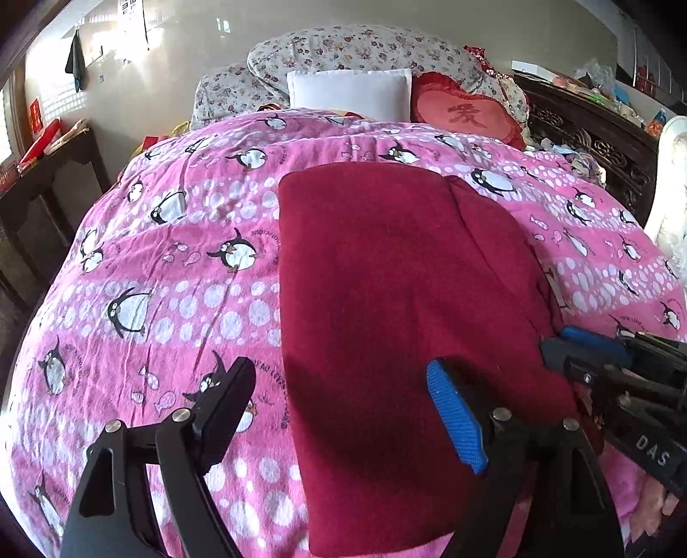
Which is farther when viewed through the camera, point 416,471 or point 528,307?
point 528,307

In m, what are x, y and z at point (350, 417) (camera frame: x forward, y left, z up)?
(0.104, -0.003, -0.055)

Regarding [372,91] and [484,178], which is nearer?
[484,178]

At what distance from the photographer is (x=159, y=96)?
2.784ft

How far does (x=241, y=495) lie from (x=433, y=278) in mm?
166

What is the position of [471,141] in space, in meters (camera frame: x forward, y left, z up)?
(0.431, -0.263, 0.302)

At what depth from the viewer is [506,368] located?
108mm

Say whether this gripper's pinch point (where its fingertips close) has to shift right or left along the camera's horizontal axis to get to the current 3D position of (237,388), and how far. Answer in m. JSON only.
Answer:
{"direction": "left", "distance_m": 0.040}

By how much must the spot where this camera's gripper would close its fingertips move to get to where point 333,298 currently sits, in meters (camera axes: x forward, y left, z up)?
(0.003, 0.004, 0.030)

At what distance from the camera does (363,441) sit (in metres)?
0.10

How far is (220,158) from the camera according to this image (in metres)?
0.27

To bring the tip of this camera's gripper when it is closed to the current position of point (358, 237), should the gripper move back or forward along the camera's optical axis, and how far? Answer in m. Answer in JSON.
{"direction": "forward", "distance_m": 0.021}

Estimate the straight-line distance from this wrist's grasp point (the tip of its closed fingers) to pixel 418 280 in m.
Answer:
0.06

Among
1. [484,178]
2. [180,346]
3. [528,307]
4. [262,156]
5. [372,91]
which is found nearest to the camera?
[528,307]

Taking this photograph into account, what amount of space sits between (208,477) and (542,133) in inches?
58.77

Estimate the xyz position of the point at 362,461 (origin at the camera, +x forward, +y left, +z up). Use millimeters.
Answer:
(94, -9, -73)

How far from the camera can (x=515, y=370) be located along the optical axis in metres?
0.11

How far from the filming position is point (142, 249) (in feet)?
0.73

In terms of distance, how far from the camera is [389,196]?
0.17 metres

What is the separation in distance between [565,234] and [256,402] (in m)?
0.34

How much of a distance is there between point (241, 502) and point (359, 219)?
188mm

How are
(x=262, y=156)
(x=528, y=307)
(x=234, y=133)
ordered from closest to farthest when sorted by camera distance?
(x=528, y=307) < (x=262, y=156) < (x=234, y=133)

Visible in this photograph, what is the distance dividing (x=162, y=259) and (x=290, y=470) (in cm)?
22.4

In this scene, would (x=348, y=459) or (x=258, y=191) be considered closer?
(x=348, y=459)

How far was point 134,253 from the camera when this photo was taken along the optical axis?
0.22m

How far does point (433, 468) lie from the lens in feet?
0.30

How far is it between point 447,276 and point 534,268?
63 millimetres
